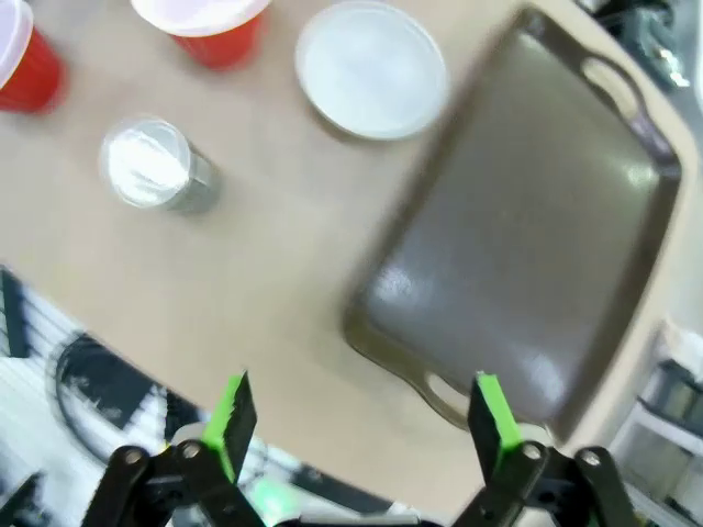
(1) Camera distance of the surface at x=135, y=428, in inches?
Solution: I'd say 18.1 in.
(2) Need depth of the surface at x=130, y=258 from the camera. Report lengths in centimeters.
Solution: Around 31.5 cm.
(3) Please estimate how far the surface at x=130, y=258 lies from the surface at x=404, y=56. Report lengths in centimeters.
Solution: It's about 30.7 cm.
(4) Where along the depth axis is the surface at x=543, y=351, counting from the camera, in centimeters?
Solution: About 36.8 cm.
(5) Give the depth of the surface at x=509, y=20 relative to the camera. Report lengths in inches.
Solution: 13.2 in, roughly.
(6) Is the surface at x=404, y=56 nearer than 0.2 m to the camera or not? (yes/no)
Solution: no
